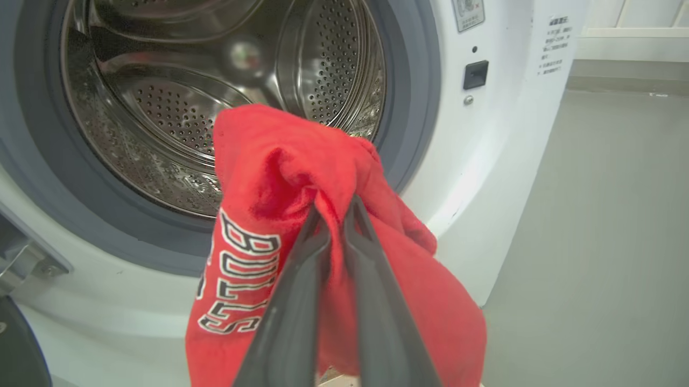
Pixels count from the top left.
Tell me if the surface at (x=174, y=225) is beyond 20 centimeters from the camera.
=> Yes
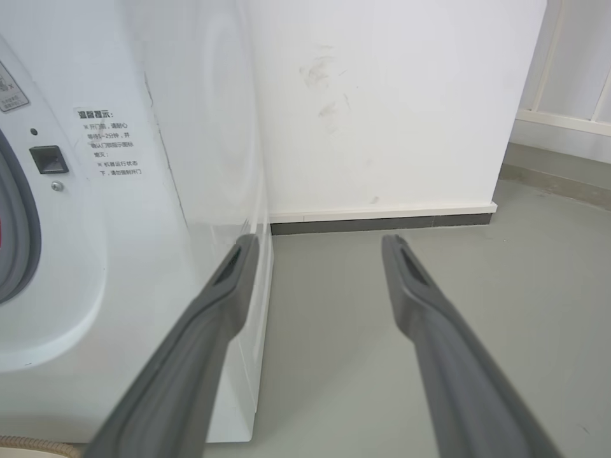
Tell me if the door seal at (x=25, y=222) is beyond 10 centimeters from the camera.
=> Yes
